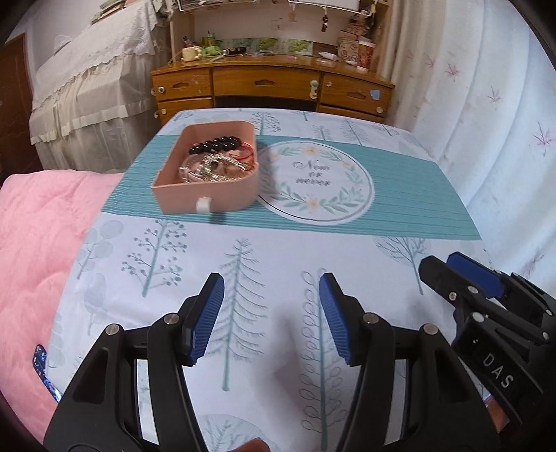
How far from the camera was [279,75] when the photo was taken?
2.587 feet

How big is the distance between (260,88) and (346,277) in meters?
0.916

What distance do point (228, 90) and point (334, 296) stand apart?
40.23 inches

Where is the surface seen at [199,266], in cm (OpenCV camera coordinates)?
(-7.9, 5.1, 21.9)

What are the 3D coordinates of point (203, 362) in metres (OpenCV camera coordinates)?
(-0.063, 0.130, 0.155)

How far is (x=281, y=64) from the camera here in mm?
746

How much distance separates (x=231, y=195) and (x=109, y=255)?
0.601ft

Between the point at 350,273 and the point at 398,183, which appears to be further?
the point at 398,183

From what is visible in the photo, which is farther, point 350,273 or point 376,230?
point 376,230

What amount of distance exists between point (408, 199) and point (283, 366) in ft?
1.015

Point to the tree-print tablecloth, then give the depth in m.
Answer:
[243,250], 0.235 m

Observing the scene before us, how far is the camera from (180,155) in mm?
315

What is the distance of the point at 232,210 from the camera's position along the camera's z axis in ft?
0.892

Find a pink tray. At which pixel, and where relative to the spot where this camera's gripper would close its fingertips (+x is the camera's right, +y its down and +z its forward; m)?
(209, 200), offset (-0.075, -0.057, 0.112)

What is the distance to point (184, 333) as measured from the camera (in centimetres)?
6.9

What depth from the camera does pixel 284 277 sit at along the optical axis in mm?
216

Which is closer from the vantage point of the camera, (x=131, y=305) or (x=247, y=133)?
(x=131, y=305)

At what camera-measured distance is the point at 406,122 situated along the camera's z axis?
0.690m

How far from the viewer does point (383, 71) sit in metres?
0.828
